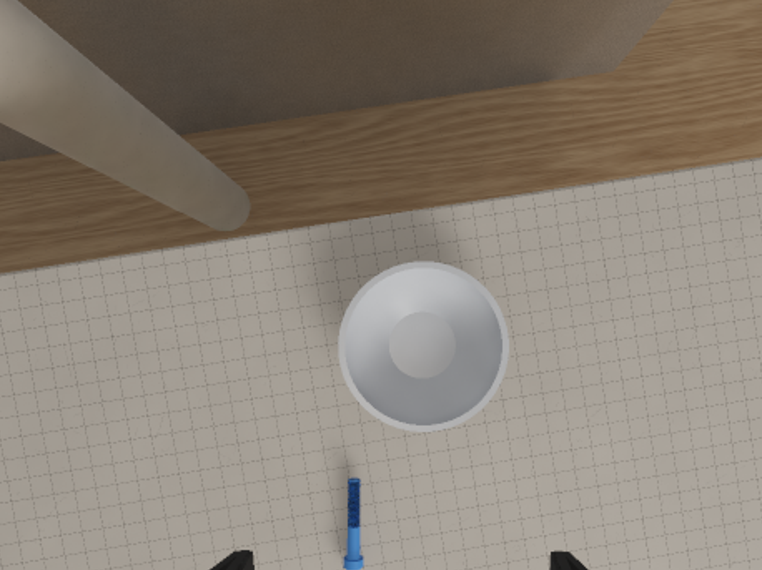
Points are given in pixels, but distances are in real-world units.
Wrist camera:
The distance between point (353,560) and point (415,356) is 12.8 centimetres.
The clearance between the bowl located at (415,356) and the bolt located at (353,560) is 4.6 centimetres.
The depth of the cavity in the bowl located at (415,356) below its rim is 2.7 centimetres.
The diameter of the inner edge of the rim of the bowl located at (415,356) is 9.0 centimetres.
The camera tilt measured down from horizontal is 86°.
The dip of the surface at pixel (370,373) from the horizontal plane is 46°.
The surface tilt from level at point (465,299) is 48°.
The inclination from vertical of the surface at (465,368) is 50°.
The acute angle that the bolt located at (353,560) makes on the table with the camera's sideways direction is 89°.
